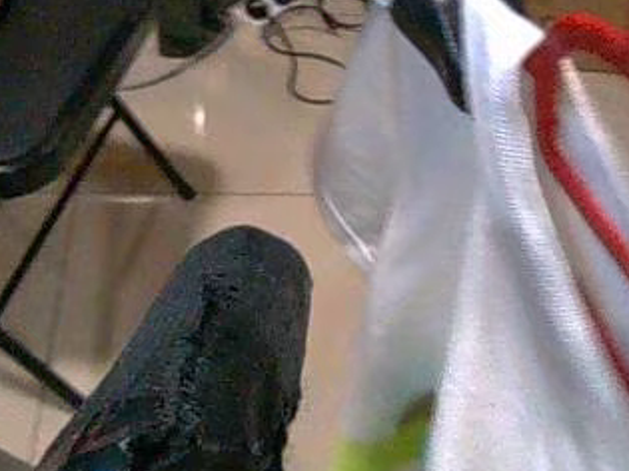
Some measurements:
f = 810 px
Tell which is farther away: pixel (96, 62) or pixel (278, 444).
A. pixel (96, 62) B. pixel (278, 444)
A
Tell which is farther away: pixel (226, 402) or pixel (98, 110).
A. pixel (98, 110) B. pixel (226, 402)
A
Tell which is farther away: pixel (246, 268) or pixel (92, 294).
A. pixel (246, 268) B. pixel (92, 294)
B
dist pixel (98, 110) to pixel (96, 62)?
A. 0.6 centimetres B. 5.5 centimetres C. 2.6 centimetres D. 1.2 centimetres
B
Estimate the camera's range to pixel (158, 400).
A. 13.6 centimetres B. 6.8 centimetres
B
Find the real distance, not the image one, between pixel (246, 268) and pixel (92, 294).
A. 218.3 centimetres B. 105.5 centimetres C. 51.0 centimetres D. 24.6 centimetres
B
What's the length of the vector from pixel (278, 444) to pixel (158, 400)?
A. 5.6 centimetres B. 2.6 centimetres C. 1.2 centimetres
B
